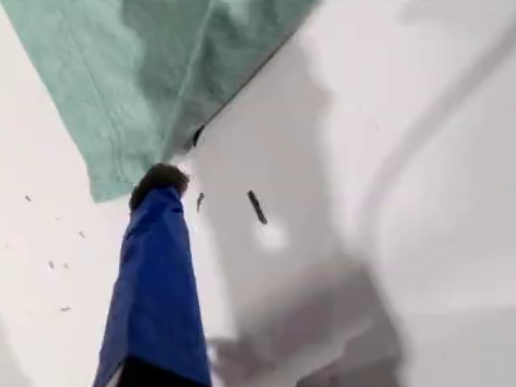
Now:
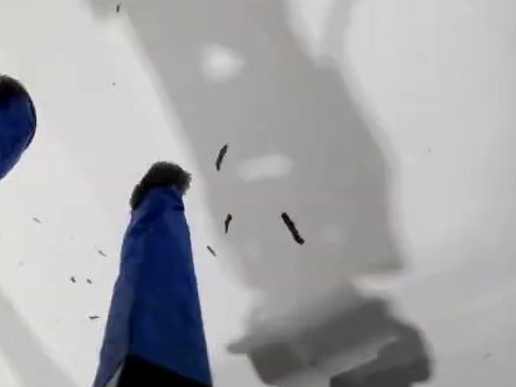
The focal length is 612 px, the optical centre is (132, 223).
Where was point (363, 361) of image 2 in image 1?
[327, 360]
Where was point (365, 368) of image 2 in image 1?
[328, 369]
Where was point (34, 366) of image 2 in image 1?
[1, 370]
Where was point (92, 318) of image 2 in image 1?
[64, 310]
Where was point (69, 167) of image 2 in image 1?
[64, 140]
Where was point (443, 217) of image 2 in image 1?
[400, 192]
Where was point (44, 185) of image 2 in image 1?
[38, 159]
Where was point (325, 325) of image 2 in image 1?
[290, 315]
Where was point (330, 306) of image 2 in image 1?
[295, 293]
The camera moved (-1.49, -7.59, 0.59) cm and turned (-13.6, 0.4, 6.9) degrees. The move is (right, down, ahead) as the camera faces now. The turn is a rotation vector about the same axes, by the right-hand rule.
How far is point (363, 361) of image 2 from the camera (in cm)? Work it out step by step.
In image 1: (327, 360)
Lens distortion: small
Without the rotation = (327, 360) rotated by (13.6, -0.4, -6.9) degrees = (325, 189)
Disparity in y = 189 − 361 = -172 px
Pixels from centre = 189 − 223 = -34 px
Depth = (focal length × move down − pixels from centre × move ahead) ÷ disparity = (612 × (-7.59) − (-34) × 0.59) ÷ (-172) = (-4645.08 − (-20.06)) ÷ (-172) = -4625.02 ÷ (-172) = 26.9 cm
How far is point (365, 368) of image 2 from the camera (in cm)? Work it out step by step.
In image 1: (328, 369)
Lens distortion: small
Without the rotation = (328, 369) rotated by (13.6, -0.4, -6.9) degrees = (326, 198)
Disparity in y = 198 − 368 = -170 px
Pixels from centre = 198 − 223 = -25 px
Depth = (focal length × move down − pixels from centre × move ahead) ÷ disparity = (612 × (-7.59) − (-25) × 0.59) ÷ (-170) = (-4645.08 − (-14.75)) ÷ (-170) = -4630.33 ÷ (-170) = 27.2 cm
